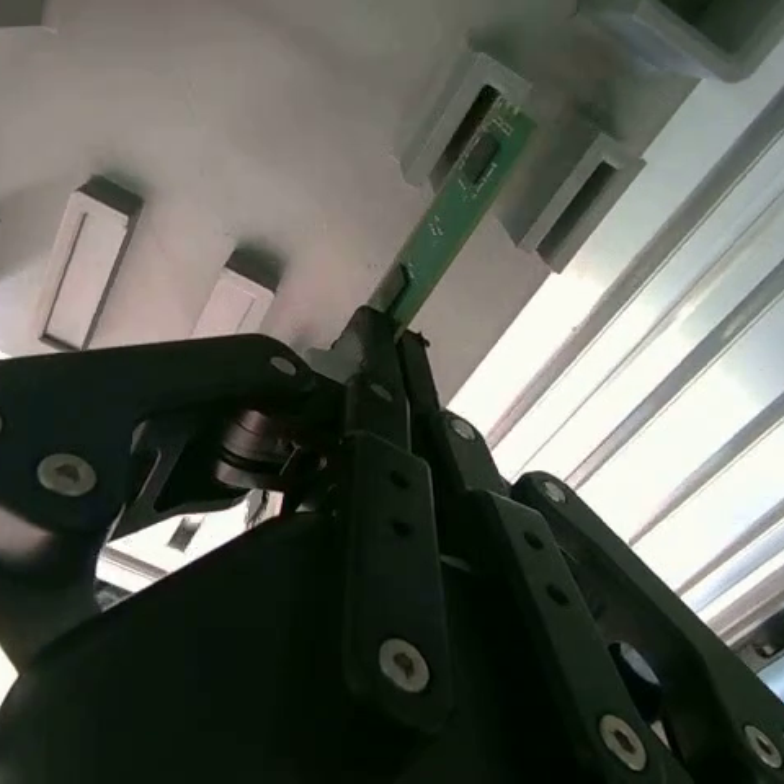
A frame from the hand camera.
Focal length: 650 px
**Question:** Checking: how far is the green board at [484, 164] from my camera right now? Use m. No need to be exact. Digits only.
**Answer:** 0.16

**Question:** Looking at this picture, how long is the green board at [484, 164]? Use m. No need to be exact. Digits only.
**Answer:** 0.06

